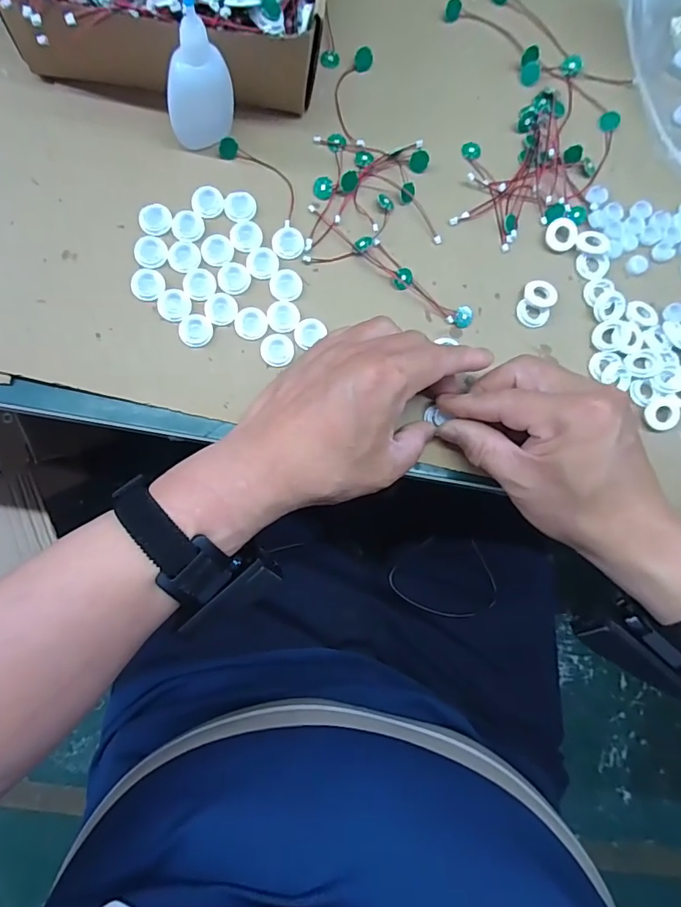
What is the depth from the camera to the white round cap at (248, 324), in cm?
33.4
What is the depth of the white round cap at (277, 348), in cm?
33.2
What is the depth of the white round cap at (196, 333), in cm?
33.1
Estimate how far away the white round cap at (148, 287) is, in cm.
33.2
